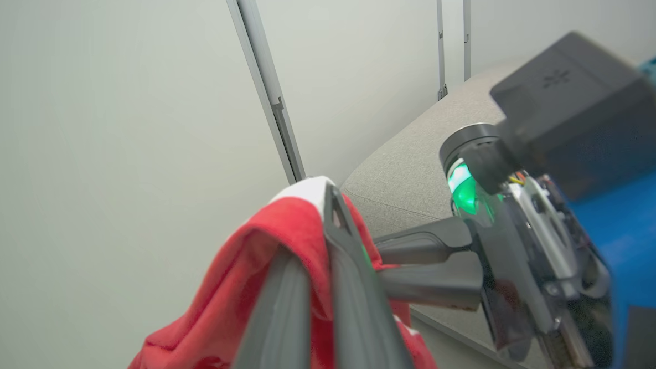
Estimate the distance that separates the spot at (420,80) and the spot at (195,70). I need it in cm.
109.5
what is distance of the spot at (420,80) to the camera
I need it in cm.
131.7
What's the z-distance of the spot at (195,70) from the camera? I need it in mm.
554
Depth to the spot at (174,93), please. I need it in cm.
53.4
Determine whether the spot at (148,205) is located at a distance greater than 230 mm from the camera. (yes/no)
Yes
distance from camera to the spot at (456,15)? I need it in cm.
130.1
